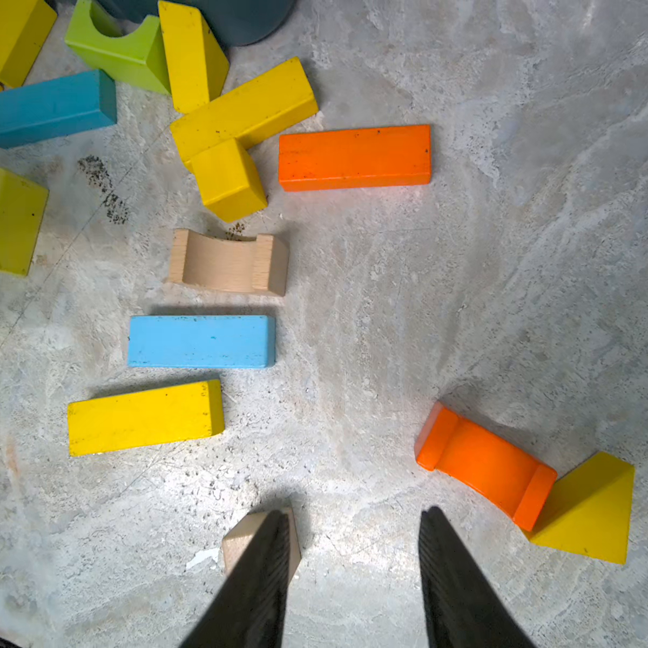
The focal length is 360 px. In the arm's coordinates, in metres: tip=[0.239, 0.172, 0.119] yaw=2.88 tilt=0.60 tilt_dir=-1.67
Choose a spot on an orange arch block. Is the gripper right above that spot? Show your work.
Orange arch block: pixel (457, 449)
Going straight down, the gripper lands at: (365, 443)
Offset right in the picture ≈ 0.048 m
Offset up in the picture ≈ 0.002 m
Picture right, in the arm's axes = (cos(yaw), sin(yaw)) = (cos(2.88), sin(2.88)) = (-0.966, 0.259)
Picture up, in the arm's axes = (-sin(yaw), cos(yaw)) = (-0.259, -0.966)
Move = offset right × picture right + offset up × picture up = 0.048 × (-0.966, 0.259) + 0.002 × (-0.259, -0.966) = (-0.047, 0.011) m
New position = tip + move = (0.239, 0.172) + (-0.047, 0.011) = (0.192, 0.183) m
Distance to move = √((-0.047)² + 0.011²) = 0.048 m
Lined up (within 0.02 m)? 0.048 ≥ 0.02, so no
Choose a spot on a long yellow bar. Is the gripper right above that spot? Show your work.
Long yellow bar: pixel (169, 414)
Going straight down, the gripper lands at: (365, 443)
Offset right in the picture ≈ -0.114 m
Offset up in the picture ≈ 0.014 m
Picture right, in the arm's axes = (cos(yaw), sin(yaw)) = (cos(2.88), sin(2.88)) = (-0.966, 0.259)
Picture up, in the arm's axes = (-sin(yaw), cos(yaw)) = (-0.259, -0.966)
Move = offset right × picture right + offset up × picture up = -0.114 × (-0.966, 0.259) + 0.014 × (-0.259, -0.966) = (0.106, -0.043) m
New position = tip + move = (0.239, 0.172) + (0.106, -0.043) = (0.345, 0.129) m
Distance to move = √(0.106² + (-0.043)²) = 0.114 m
Lined up (within 0.02 m)? 0.114 ≥ 0.02, so no
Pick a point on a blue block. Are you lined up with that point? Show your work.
Blue block: pixel (219, 341)
Going straight down, the gripper lands at: (365, 443)
Offset right in the picture ≈ -0.084 m
Offset up in the picture ≈ 0.054 m
Picture right, in the arm's axes = (cos(yaw), sin(yaw)) = (cos(2.88), sin(2.88)) = (-0.966, 0.259)
Picture up, in the arm's axes = (-sin(yaw), cos(yaw)) = (-0.259, -0.966)
Move = offset right × picture right + offset up × picture up = -0.084 × (-0.966, 0.259) + 0.054 × (-0.259, -0.966) = (0.067, -0.074) m
New position = tip + move = (0.239, 0.172) + (0.067, -0.074) = (0.306, 0.098) m
Distance to move = √(0.067² + (-0.074)²) = 0.100 m
Lined up (within 0.02 m)? 0.100 ≥ 0.02, so no
